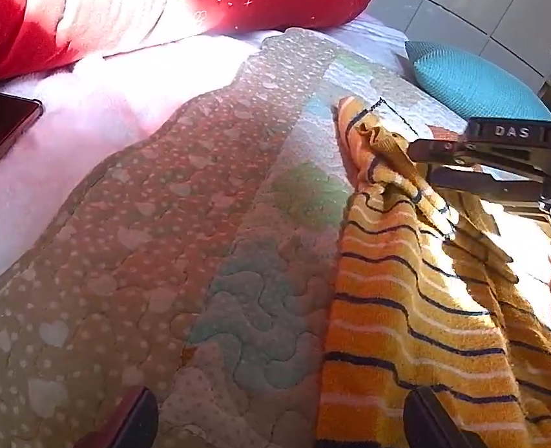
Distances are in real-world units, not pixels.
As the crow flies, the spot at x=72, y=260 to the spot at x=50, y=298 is 1 inch.
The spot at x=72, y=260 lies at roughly 7 inches from the camera.
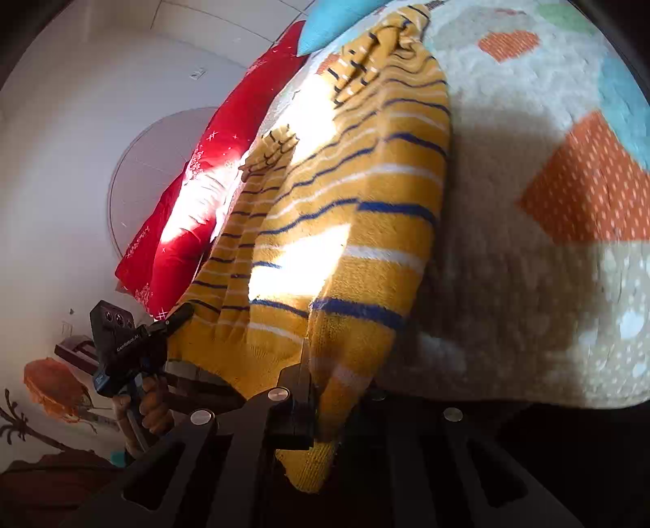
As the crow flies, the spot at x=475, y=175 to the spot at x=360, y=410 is 5 inches.
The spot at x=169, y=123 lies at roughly 51 inches from the camera.
